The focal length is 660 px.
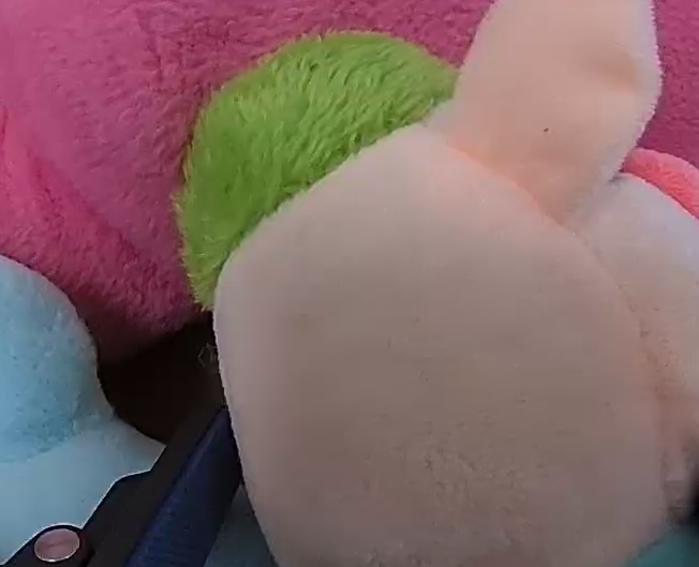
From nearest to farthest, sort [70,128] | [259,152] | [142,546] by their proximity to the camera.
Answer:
[142,546] < [259,152] < [70,128]

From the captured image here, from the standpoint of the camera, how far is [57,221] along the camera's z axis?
0.459ft

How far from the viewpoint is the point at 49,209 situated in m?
0.139

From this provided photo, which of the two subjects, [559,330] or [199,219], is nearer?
[559,330]

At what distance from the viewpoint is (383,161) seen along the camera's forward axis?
0.091 meters

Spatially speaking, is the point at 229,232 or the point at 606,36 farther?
the point at 229,232

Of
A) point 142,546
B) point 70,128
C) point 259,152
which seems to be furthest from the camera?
point 70,128

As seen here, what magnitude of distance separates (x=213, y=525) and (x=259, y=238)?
0.149 ft

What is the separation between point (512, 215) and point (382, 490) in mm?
41

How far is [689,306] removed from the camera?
0.083 m

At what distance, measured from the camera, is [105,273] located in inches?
5.73

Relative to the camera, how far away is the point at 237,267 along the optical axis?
0.099m

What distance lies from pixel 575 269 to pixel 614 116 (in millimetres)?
22

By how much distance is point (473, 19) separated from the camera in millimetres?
142

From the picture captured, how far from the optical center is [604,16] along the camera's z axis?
82mm

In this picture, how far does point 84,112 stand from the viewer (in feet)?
0.414

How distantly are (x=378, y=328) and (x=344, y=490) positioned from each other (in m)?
0.023

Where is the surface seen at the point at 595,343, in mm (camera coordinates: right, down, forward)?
(32, 8, 83)

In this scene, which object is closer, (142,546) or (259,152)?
(142,546)

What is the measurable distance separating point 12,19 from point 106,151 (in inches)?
1.72

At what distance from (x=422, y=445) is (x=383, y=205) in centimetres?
3.2

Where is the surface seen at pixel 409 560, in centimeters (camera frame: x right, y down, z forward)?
(0.7, 3.8, 8.5)

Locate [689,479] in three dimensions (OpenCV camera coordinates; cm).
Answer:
(4.9, 3.0, 8.5)
